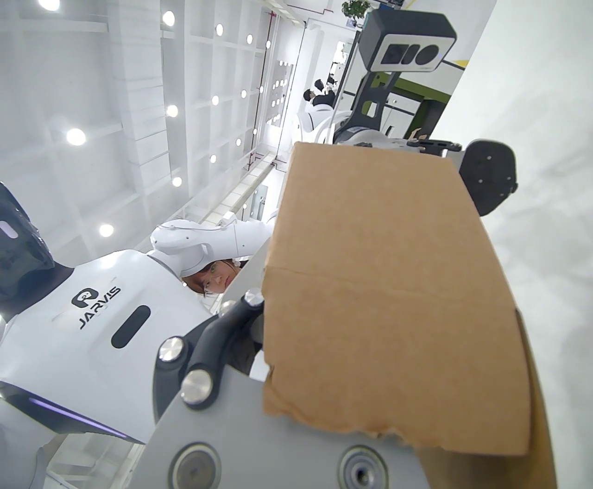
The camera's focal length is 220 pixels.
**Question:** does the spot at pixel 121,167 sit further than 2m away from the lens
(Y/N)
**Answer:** Y.

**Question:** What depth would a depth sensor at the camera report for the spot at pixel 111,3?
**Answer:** 2.47m.

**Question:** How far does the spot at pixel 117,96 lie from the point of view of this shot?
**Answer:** 3.31m.

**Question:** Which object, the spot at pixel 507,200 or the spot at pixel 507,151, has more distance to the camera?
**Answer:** The spot at pixel 507,200.

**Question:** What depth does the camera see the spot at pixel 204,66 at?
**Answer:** 4.10m.

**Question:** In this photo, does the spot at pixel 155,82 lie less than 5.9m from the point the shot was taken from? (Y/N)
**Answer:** Y.

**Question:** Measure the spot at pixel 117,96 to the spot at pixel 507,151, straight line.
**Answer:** 4.80m.

